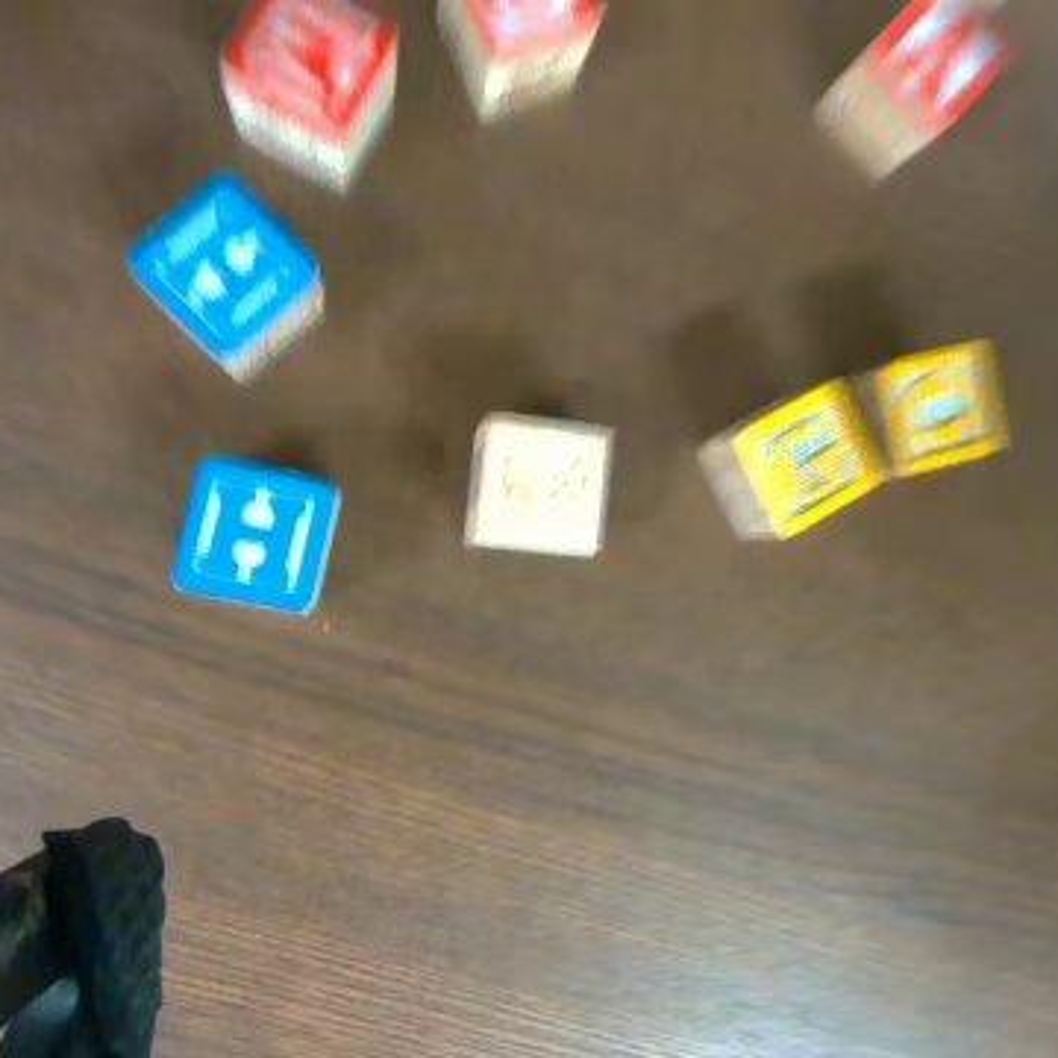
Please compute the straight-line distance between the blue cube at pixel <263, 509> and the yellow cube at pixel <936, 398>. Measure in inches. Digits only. 6.8
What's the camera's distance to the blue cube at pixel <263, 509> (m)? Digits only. 0.215
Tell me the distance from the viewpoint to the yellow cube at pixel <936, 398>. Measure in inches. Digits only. 10.2
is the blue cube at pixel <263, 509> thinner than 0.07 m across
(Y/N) Y
